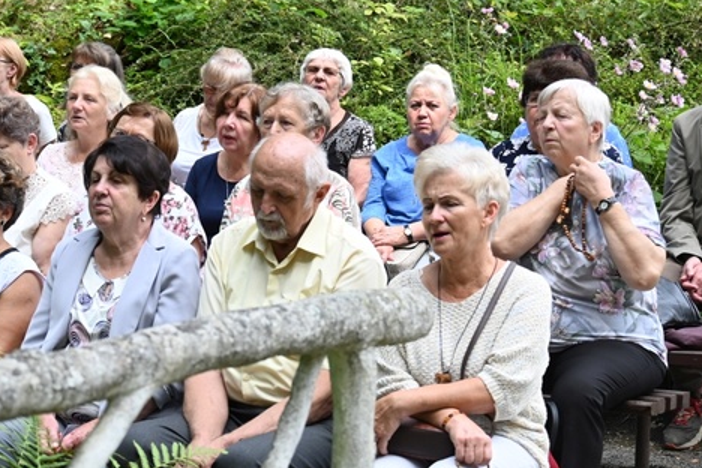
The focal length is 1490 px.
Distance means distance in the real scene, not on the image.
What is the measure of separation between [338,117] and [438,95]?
1.89 ft

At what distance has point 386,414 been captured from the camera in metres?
4.71

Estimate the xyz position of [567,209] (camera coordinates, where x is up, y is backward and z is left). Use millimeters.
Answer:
(93, -5632, -817)

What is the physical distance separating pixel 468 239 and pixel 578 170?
90 cm

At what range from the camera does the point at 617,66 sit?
904cm

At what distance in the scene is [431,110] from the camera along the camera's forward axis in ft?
23.8

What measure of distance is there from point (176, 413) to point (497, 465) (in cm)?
110

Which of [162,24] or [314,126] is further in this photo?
[162,24]

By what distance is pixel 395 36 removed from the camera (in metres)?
9.66

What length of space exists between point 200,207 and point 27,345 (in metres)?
1.61

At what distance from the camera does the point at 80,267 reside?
5.36 metres

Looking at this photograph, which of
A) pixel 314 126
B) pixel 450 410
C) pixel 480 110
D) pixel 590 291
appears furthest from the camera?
pixel 480 110

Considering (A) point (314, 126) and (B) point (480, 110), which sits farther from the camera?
(B) point (480, 110)

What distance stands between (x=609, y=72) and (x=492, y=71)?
2.33 feet

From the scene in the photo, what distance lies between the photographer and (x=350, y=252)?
16.7 ft

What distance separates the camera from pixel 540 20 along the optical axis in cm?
993

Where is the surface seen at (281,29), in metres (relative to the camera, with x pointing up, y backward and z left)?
(1.33, -9.65, 0.45)

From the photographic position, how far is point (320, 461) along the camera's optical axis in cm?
470

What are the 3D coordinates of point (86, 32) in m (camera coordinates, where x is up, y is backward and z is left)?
(1.42, -10.43, 1.86)

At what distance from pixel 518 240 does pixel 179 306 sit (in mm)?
1325

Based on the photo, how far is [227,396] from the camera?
5081 mm

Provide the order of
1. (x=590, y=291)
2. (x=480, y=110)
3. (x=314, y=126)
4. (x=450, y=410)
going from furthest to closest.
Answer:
(x=480, y=110), (x=314, y=126), (x=590, y=291), (x=450, y=410)
